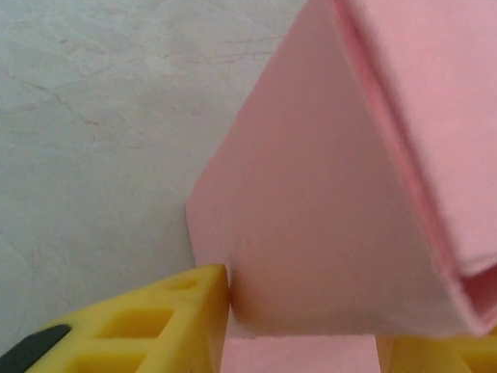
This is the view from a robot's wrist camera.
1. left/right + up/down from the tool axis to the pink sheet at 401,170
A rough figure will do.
right: 11mm and up: 50mm
